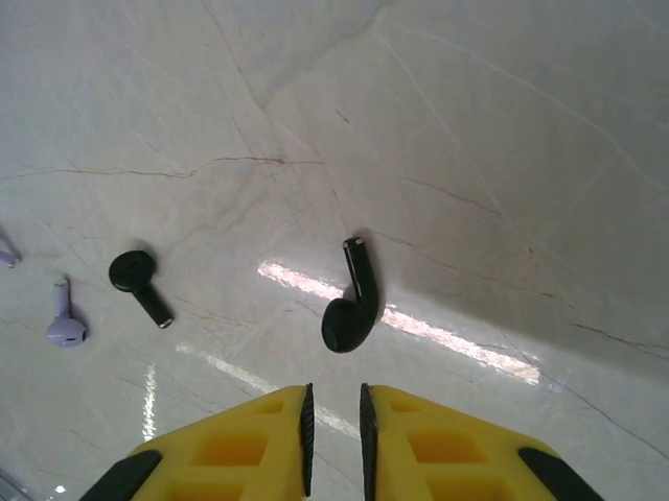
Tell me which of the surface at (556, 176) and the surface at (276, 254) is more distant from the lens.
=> That's the surface at (276, 254).
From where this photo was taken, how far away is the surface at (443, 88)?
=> 96 millimeters from the camera.
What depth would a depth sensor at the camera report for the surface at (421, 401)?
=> Depth: 79 millimeters.
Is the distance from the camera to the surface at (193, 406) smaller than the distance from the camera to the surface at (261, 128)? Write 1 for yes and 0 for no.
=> 0
